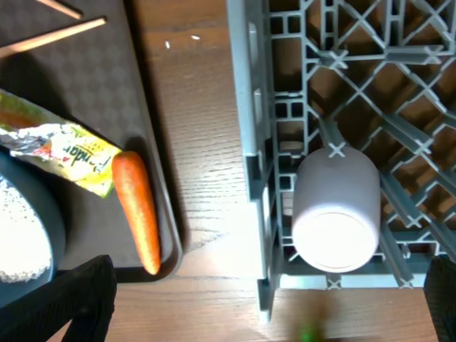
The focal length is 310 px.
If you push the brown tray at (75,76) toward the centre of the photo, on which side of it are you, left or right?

left

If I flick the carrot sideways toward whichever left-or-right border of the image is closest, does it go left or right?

left

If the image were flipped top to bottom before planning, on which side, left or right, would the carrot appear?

left

